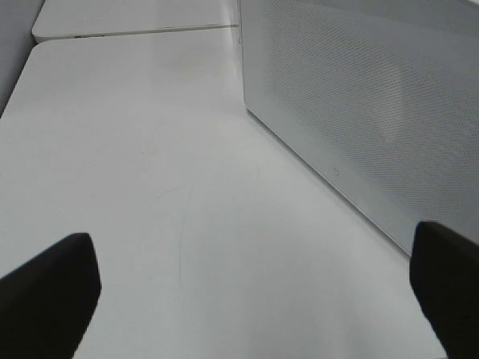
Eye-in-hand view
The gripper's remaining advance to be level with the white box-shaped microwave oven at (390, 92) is 0.22 m.
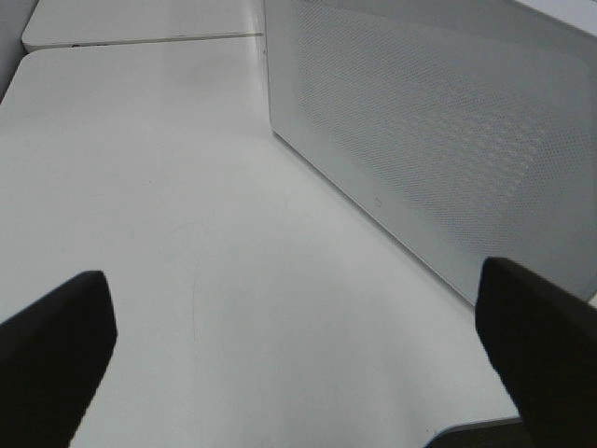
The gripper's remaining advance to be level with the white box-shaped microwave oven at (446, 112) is 0.21 m.
